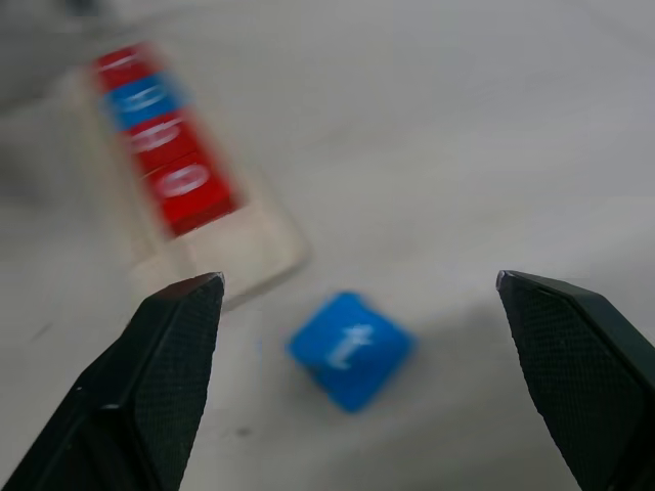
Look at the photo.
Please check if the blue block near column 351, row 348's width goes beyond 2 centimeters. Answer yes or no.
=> Yes.
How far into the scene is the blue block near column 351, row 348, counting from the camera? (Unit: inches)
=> 5.1 inches.
